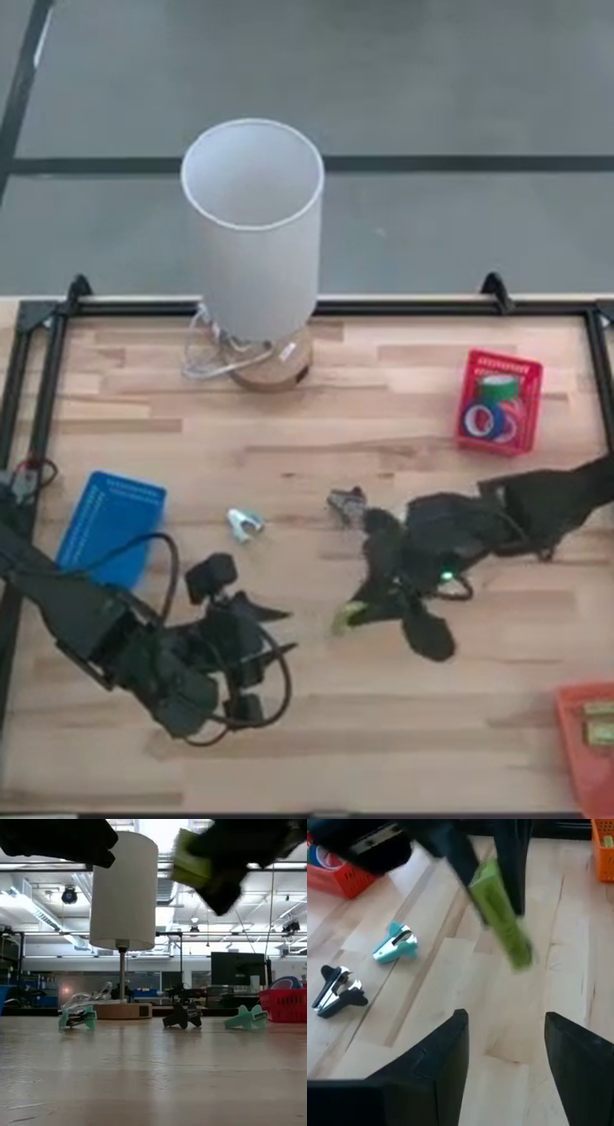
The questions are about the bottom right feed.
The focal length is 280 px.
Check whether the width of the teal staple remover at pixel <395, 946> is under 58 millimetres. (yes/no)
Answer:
yes
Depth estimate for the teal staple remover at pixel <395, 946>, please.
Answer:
The estimated depth of the teal staple remover at pixel <395, 946> from the camera is 32.7 centimetres.
